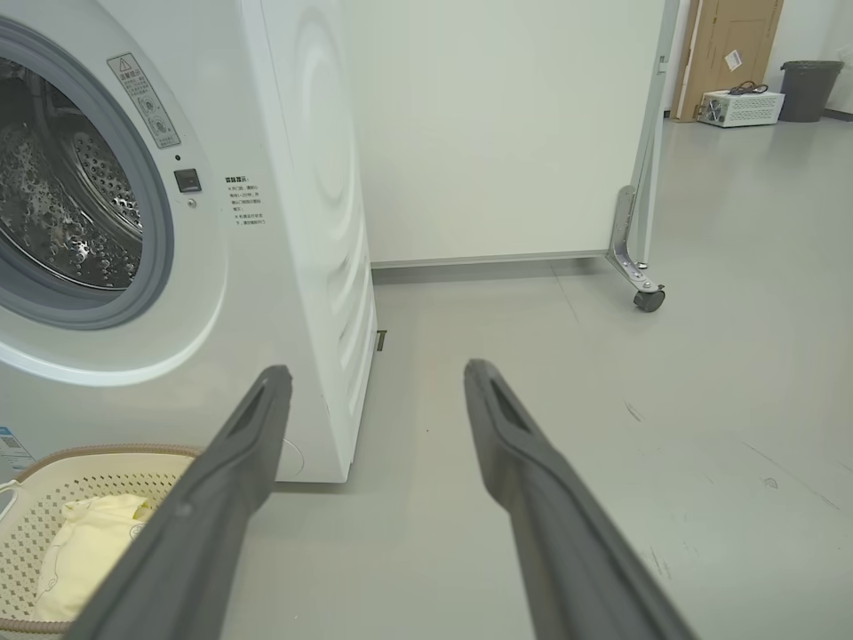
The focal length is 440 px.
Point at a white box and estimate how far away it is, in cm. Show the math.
Location: (740, 107)
Opposite edges: (699, 109), (781, 109)
Size in pixels = 781 - 699 = 82 px
True size ≈ 43.8 cm
Distance from the camera = focal length * true size / size in pixels = 440 * 43.8 / 82 = 235.0 cm
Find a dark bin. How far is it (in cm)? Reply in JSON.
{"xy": [809, 89], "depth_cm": 225.4}
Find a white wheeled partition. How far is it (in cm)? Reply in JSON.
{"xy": [639, 212], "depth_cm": 103.2}
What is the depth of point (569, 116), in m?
0.93
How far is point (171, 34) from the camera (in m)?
0.34
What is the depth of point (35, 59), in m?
0.37
